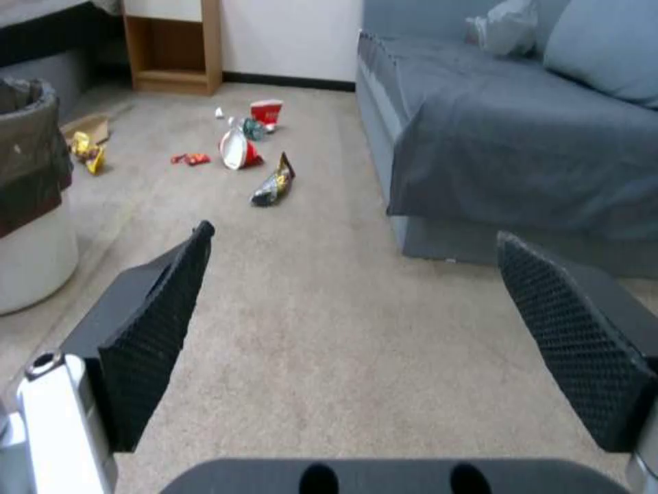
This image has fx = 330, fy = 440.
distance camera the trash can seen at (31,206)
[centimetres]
54.5 cm.
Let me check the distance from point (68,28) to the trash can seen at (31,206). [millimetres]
My estimate is 1060 mm.
